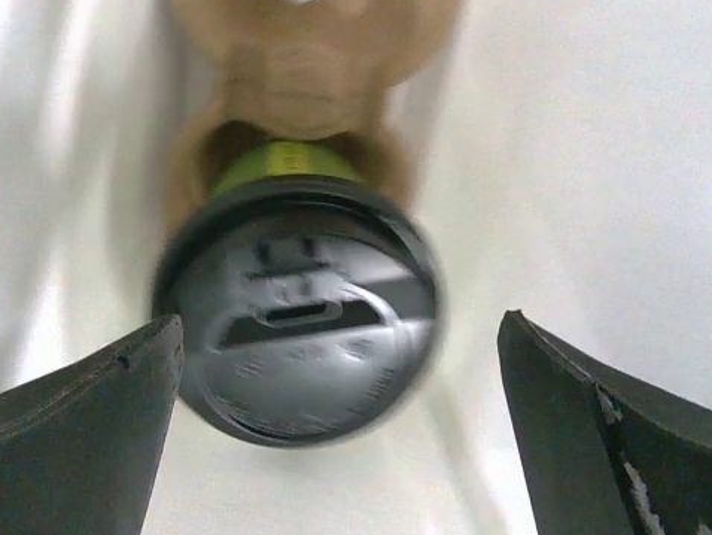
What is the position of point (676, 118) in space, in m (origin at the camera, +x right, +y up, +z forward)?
(0.152, 0.070, 0.275)

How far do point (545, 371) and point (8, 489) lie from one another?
94 millimetres

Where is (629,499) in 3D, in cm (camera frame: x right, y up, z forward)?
(3.9, -3.3, 8.4)

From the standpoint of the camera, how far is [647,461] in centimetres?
7.9

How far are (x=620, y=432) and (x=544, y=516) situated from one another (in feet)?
0.137

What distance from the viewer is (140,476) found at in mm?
121

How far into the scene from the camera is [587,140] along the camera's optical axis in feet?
0.901

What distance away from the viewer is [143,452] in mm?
122

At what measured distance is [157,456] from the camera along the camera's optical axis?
5.15 inches

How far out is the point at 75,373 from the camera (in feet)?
0.337

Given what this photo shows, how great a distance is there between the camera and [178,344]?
14.6 centimetres

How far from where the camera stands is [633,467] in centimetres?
8.3

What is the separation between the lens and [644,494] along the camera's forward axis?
0.263ft

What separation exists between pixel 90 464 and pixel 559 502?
0.278 ft

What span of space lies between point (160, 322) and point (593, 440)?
0.096 m

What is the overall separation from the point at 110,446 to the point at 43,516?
0.023 m

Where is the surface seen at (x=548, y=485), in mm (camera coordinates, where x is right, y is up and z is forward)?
(38, -43, 117)
